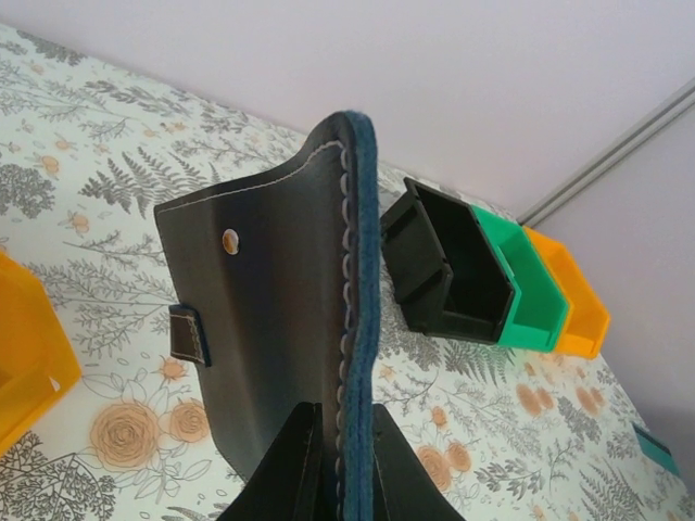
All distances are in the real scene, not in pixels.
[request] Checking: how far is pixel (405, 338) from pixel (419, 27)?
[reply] 37 centimetres.
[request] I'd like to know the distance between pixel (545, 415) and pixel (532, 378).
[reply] 5 centimetres.
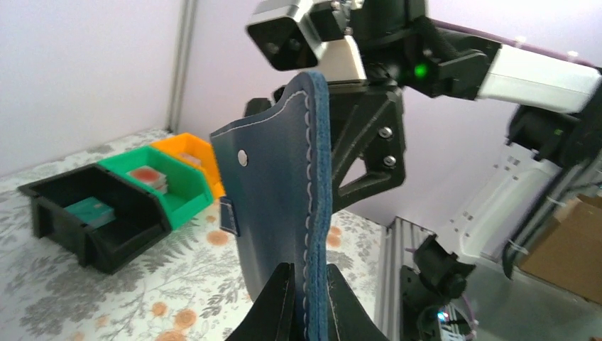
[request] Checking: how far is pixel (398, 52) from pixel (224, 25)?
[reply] 67 centimetres.
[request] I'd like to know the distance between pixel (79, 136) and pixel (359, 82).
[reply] 70 centimetres.
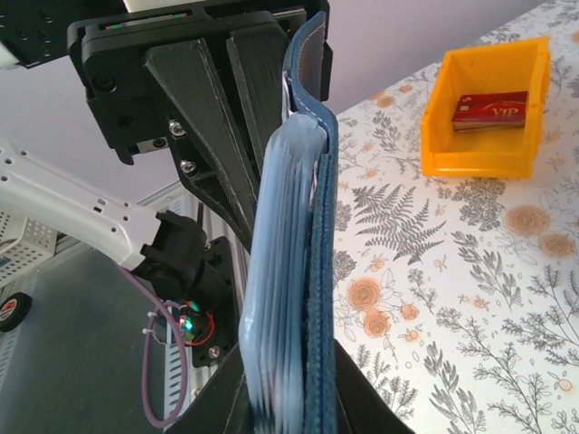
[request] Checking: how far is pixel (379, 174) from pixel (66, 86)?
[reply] 51 centimetres.
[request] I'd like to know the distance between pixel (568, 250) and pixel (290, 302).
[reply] 43 centimetres.
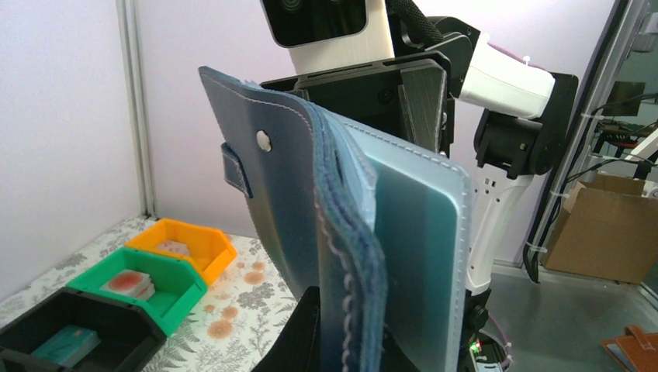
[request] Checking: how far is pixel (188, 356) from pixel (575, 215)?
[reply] 85 centimetres.
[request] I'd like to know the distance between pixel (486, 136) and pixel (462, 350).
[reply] 35 centimetres.
